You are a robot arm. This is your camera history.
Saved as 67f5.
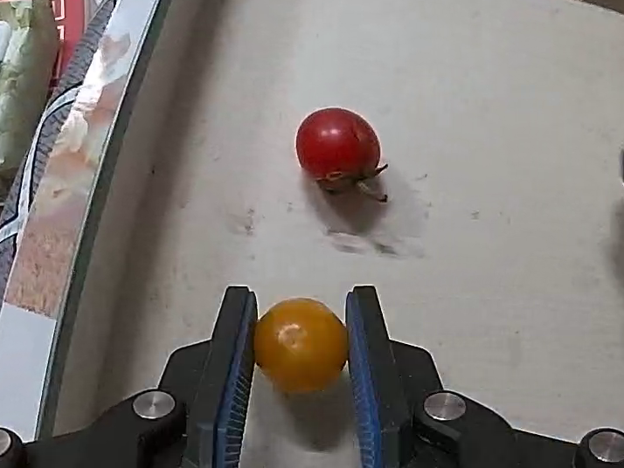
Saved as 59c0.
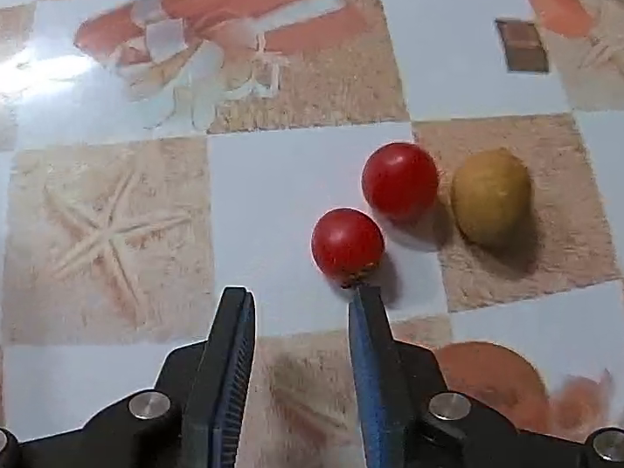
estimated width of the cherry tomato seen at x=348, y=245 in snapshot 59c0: 2.0 cm
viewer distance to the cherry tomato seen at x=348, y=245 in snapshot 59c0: 14.0 cm
